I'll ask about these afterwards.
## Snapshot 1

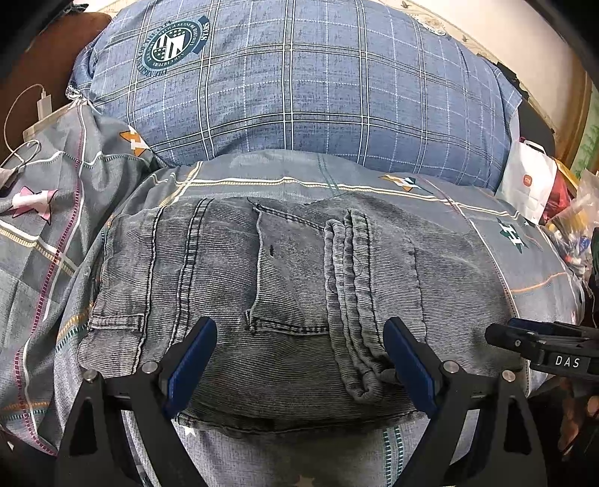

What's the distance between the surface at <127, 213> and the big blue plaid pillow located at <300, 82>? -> Measured in 3D, the distance from the surface at <127, 213> to the big blue plaid pillow located at <300, 82> is 38.8 centimetres.
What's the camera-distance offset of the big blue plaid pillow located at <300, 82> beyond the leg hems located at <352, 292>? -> Subtracting the depth of the leg hems located at <352, 292> from that of the big blue plaid pillow located at <300, 82> gives 18.1 centimetres.
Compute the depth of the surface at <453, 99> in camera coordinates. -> From the viewpoint of this photo, the surface at <453, 99> is 39.7 centimetres away.
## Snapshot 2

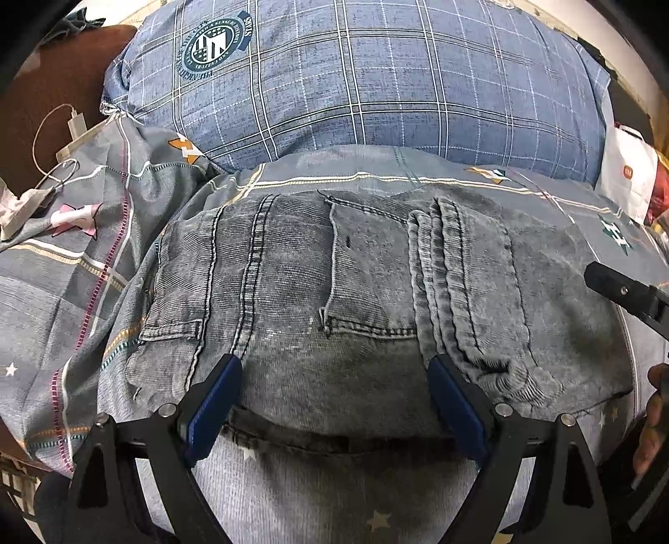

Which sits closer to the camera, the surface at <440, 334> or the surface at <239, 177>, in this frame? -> Of the surface at <440, 334> and the surface at <239, 177>, nearest the camera position is the surface at <440, 334>.
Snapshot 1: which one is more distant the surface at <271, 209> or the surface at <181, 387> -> In terms of distance to the camera, between the surface at <271, 209> and the surface at <181, 387> the larger belongs to the surface at <271, 209>.
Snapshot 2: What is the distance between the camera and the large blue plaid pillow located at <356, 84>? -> In camera coordinates, the large blue plaid pillow located at <356, 84> has a depth of 34.6 centimetres.
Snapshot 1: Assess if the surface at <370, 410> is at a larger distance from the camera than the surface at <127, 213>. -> No
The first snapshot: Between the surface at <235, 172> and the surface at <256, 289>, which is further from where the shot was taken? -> For the surface at <256, 289> versus the surface at <235, 172>, the deeper object is the surface at <235, 172>.
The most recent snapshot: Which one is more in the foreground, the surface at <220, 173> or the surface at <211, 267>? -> Between the surface at <211, 267> and the surface at <220, 173>, the nearer to the camera turns out to be the surface at <211, 267>.
